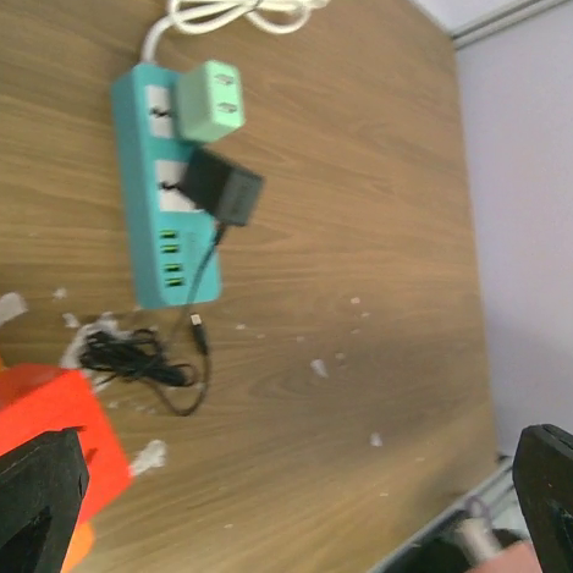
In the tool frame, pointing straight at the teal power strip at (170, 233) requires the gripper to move down.
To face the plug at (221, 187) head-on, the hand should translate 4.4 cm left and 0.2 cm up.
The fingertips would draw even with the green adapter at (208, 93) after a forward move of 23.9 cm.
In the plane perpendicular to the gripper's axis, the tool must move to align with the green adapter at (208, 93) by 5.3 cm left and 5.2 cm up.
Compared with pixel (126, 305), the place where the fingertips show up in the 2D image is lower.
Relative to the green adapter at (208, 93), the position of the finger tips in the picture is lower.
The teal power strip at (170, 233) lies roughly 24.1 cm from the fingertips.
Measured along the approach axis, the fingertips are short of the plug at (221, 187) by 20.8 cm.
